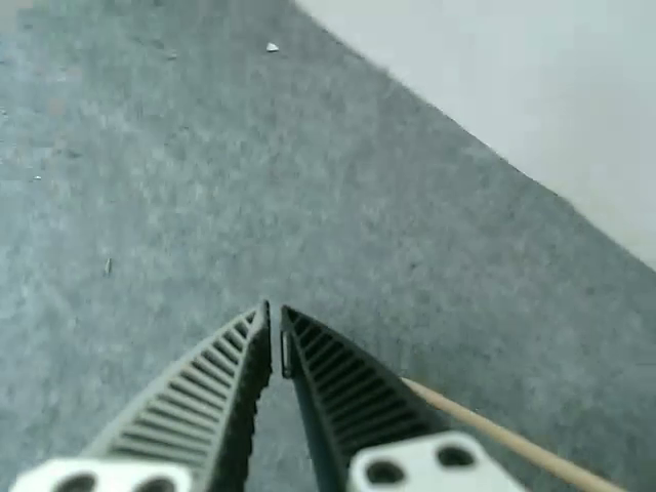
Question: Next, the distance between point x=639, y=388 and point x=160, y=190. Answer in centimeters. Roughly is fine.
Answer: My estimate is 32 centimeters.

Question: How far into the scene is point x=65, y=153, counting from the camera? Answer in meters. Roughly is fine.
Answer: About 0.27 meters from the camera.

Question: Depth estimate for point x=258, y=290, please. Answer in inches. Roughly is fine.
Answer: It's about 10 inches away.

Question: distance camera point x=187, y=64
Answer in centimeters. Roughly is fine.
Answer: About 30 centimeters from the camera.

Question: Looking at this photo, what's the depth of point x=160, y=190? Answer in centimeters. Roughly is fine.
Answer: I'd say 27 centimeters.

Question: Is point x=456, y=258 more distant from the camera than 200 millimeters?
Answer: yes

